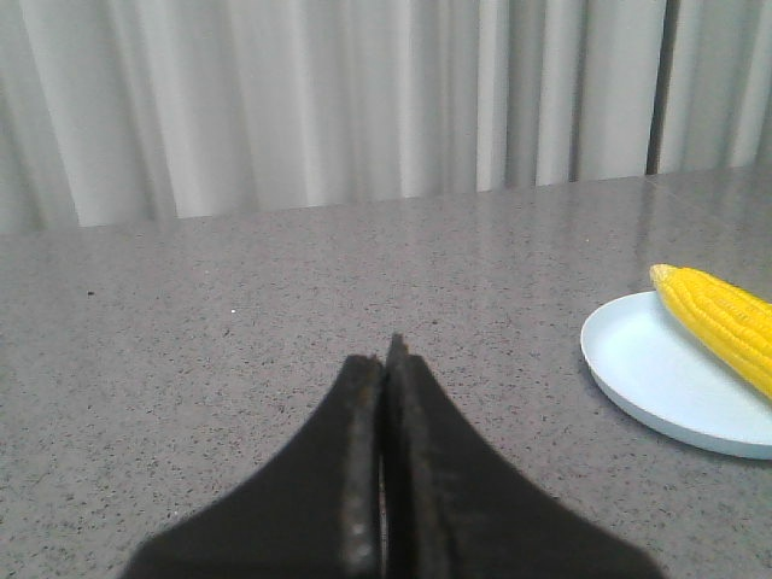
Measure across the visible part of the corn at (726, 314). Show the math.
Actual size: about 4.9 cm
Opposite edges: (703, 342), (746, 292)
Size in the image = sqrt((746 - 703)^2 + (342 - 292)^2) = 66 px
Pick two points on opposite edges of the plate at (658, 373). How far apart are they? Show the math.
Actual size: about 15.4 cm
Opposite edges: (596, 310), (750, 458)
Size in the image = sqrt((750 - 596)^2 + (458 - 310)^2) = 214 px
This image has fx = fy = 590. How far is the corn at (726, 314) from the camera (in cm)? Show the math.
Distance = focal length * actual size / size in the image = 590 * 4.9 / 66 = 43.8 cm
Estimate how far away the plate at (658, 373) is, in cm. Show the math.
Distance = focal length * actual size / size in the image = 590 * 15.4 / 214 = 42.5 cm
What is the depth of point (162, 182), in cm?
80.0
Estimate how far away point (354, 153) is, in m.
0.81
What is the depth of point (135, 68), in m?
0.74
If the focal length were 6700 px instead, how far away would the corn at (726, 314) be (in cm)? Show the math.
Distance = focal length * actual size / size in the image = 6700 * 4.9 / 66 = 497.4 cm
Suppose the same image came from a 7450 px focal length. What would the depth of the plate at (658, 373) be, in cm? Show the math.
Distance = focal length * actual size / size in the image = 7450 * 15.4 / 214 = 536.1 cm
